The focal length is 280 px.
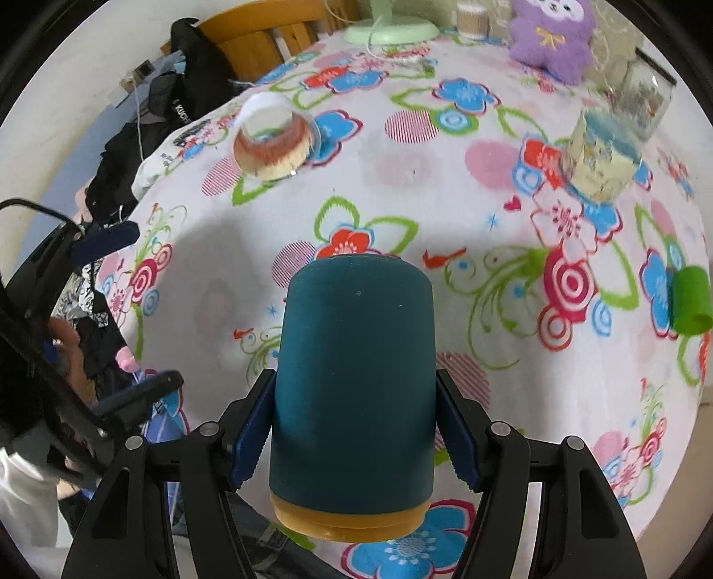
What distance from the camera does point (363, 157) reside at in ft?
0.70

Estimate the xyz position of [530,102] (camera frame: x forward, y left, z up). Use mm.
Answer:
(205, -207, 237)

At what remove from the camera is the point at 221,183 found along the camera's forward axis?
0.24 m

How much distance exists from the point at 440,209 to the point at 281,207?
5.02 inches

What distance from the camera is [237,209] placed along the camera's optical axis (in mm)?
227

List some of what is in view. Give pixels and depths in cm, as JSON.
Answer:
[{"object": "flowered tablecloth", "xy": [401, 178], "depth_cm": 20.0}, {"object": "teal cup", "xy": [354, 383], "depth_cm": 8.5}]

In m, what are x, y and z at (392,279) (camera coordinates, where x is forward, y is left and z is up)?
(0.098, -0.014, 0.009)

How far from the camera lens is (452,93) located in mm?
225

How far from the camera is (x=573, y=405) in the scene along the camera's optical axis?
12.8cm

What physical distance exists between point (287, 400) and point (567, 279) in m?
0.19

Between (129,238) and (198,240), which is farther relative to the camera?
(198,240)

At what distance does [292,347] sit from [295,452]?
0.04 meters

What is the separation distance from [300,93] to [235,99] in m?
0.13

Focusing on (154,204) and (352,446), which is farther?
(154,204)

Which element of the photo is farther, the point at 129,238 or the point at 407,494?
the point at 129,238

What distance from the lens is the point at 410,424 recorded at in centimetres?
8.3

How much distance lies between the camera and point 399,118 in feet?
0.73

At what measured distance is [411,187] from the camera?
0.20 metres
